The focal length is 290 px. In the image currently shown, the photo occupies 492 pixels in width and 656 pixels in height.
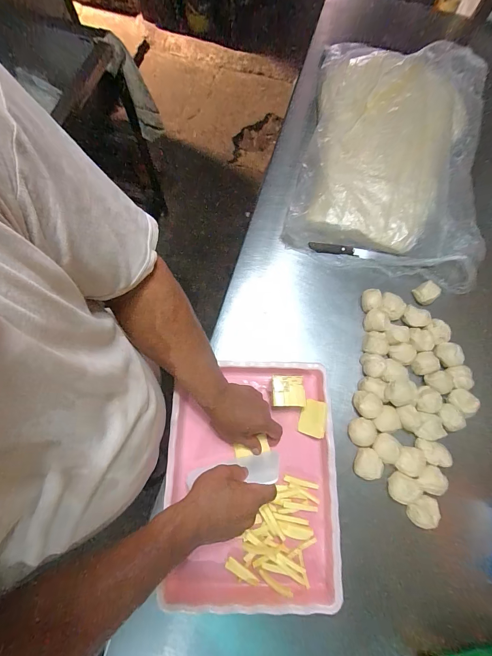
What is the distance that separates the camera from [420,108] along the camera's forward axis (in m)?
0.661

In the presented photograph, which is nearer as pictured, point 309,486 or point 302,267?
point 309,486

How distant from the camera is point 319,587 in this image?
0.455 meters

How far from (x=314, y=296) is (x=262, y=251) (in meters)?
0.146

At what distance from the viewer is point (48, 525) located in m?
0.252

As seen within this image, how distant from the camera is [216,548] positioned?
0.467 metres

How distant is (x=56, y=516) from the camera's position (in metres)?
0.254

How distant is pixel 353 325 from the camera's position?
22.93 inches

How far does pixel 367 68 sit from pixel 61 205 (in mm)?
826

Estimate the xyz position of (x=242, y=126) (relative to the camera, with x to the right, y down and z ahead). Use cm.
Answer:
(-1.6, -123.2, 176.3)

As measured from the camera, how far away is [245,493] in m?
0.377

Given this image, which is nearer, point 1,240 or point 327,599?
point 1,240

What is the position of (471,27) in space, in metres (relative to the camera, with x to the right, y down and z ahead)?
(0.757, -1.005, 0.961)

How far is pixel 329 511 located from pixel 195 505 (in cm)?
25.1

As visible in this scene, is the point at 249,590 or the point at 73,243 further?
the point at 249,590

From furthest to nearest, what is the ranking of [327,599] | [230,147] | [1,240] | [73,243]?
1. [230,147]
2. [327,599]
3. [73,243]
4. [1,240]

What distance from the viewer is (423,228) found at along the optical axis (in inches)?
23.41

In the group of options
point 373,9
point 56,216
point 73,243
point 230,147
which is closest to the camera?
point 56,216

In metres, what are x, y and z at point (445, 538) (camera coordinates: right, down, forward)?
(0.374, 0.393, 0.542)

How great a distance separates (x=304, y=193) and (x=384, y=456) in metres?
0.524

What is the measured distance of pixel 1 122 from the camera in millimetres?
150

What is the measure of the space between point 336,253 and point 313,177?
0.542ft

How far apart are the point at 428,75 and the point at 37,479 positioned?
102.6cm
